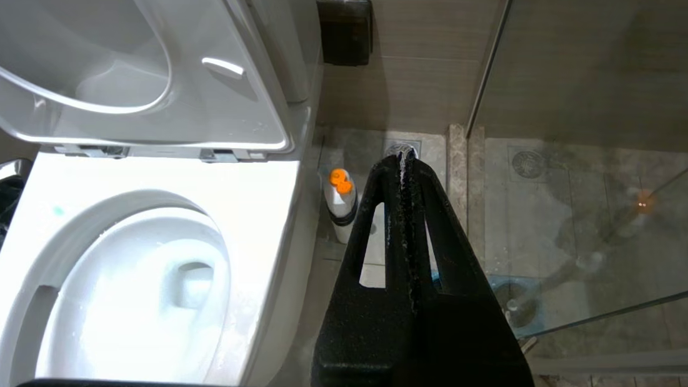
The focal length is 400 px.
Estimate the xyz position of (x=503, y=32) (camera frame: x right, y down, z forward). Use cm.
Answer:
(27.7, -28.2, 68.1)

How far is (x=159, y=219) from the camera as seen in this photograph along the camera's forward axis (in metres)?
0.64

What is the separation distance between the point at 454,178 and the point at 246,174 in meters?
0.53

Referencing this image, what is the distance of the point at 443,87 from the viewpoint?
866 mm

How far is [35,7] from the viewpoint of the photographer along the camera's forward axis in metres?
0.42

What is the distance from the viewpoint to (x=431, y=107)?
0.93m

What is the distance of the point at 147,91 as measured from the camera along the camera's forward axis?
50.0cm

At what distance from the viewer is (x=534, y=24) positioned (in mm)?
661

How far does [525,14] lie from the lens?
64.5 cm

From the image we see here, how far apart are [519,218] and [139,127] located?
30.62 inches

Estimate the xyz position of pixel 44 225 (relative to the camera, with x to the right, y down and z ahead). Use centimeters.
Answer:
(-42.3, 4.5, 57.6)

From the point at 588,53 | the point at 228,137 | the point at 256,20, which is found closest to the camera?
the point at 256,20

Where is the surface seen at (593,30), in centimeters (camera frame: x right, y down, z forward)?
(42.3, -27.7, 65.6)

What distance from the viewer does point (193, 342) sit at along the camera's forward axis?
2.140ft

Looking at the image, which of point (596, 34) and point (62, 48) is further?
point (596, 34)

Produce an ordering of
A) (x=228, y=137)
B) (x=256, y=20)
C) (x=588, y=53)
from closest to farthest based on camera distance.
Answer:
(x=256, y=20) → (x=228, y=137) → (x=588, y=53)

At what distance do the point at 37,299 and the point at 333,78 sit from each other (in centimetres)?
65.6

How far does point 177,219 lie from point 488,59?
2.038 feet

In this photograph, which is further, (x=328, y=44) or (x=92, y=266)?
(x=328, y=44)

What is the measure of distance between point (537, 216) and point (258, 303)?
67.9 centimetres

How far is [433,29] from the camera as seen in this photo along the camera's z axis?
0.73 metres

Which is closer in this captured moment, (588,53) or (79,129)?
(79,129)

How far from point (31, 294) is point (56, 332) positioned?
0.07 meters
